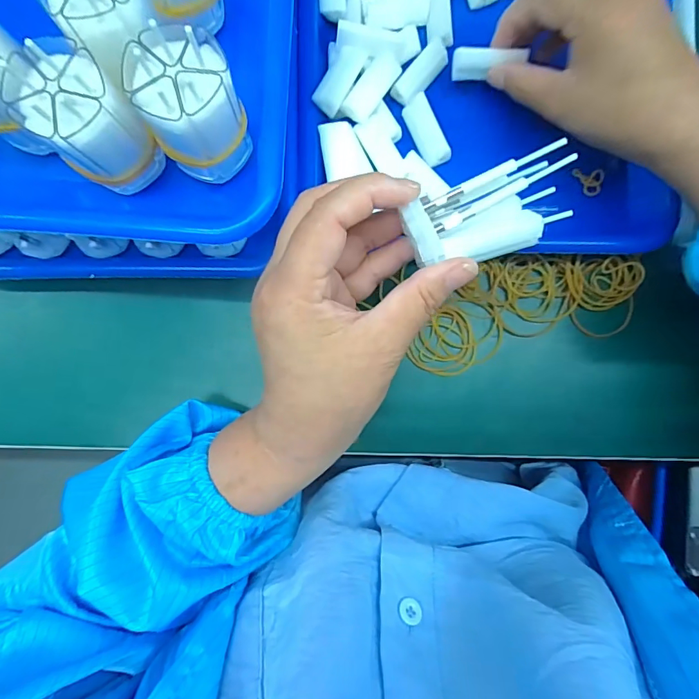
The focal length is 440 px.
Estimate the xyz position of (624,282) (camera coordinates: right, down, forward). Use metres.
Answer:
(0.192, -0.047, 0.310)

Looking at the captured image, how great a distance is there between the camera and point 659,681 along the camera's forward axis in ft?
0.60

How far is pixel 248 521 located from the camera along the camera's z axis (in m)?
0.23

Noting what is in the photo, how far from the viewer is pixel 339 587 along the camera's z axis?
20.9 centimetres

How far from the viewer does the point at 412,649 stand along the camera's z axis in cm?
20.9

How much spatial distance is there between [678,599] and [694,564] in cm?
39.5

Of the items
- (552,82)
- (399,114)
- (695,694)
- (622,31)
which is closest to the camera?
(695,694)

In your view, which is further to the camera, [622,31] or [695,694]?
[622,31]

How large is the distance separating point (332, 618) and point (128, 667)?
0.12m

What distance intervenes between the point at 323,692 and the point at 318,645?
0.02 m

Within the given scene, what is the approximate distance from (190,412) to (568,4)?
31.5 cm

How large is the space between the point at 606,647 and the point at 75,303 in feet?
1.23

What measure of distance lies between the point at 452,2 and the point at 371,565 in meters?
0.38

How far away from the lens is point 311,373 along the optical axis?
0.19 metres

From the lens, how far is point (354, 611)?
20.2 centimetres

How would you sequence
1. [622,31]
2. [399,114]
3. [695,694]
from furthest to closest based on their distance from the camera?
[399,114]
[622,31]
[695,694]

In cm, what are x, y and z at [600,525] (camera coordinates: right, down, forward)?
(17.2, 12.0, 30.3)

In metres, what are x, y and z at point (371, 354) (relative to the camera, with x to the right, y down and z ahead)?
(0.009, 0.002, 0.192)

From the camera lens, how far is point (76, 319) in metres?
0.33

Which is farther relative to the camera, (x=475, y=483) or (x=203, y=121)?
(x=475, y=483)

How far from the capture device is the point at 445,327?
307 mm

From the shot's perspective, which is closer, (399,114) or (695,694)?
(695,694)

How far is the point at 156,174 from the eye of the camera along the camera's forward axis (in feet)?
0.74
